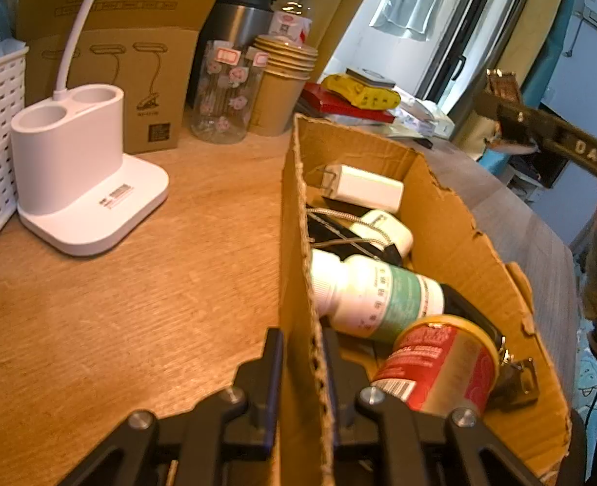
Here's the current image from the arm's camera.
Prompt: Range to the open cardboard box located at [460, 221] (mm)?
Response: 189

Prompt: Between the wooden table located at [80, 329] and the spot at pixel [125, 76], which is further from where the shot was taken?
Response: spot at pixel [125, 76]

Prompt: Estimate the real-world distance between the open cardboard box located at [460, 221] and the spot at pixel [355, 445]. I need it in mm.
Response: 176

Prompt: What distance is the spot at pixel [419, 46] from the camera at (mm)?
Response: 1512

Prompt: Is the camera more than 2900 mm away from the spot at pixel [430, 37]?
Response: No

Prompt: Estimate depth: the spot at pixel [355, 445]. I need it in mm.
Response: 61

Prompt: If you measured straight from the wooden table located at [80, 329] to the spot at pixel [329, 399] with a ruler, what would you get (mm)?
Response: 125

